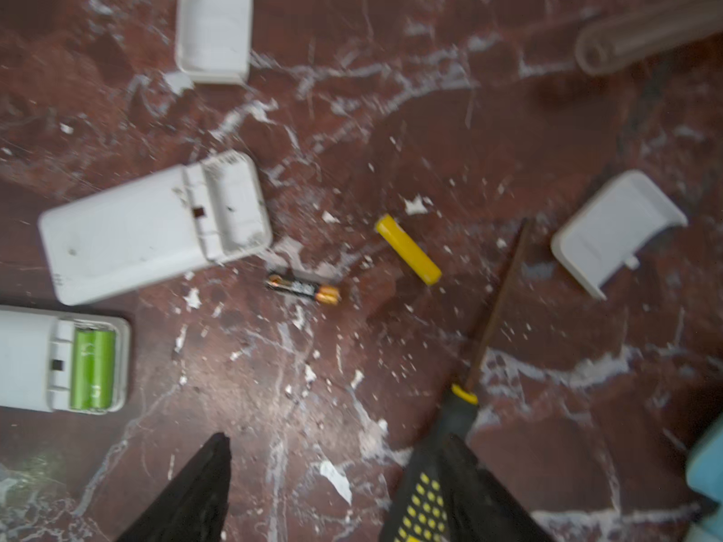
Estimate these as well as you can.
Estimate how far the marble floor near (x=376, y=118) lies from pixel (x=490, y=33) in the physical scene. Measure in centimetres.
Looks like 7.6 cm.

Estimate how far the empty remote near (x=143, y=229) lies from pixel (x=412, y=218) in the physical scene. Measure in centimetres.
Looks like 15.1 cm.

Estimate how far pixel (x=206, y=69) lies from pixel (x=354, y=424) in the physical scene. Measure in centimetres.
Looks like 21.3 cm.

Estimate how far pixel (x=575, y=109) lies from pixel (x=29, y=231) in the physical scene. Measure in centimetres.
Looks like 33.3 cm.

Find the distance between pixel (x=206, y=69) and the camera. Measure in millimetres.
That's 169 mm.

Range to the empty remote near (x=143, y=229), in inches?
It's roughly 6.2 in from the lens.

